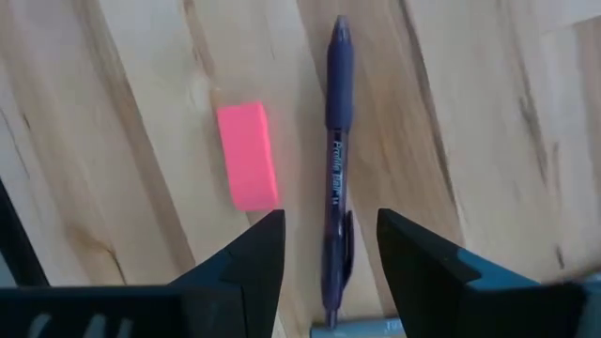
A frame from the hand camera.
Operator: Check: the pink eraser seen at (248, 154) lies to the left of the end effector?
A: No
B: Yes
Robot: B: Yes
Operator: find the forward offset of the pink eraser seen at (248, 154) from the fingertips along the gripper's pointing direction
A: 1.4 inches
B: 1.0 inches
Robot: A: 1.4 inches
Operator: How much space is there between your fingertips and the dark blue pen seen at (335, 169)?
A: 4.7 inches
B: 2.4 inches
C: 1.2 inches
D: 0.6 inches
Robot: C: 1.2 inches
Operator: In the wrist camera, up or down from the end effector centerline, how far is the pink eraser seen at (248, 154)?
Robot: Up 0.5 inches.
